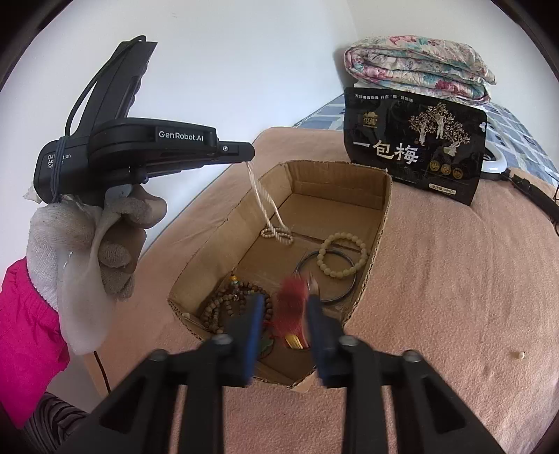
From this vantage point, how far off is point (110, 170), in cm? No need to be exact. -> 9
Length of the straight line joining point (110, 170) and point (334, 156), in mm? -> 401
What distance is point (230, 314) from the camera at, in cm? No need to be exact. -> 22
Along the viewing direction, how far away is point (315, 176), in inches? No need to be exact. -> 12
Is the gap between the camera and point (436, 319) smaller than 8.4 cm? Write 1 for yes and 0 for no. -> 0
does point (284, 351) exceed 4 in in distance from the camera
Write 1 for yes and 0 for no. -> 1
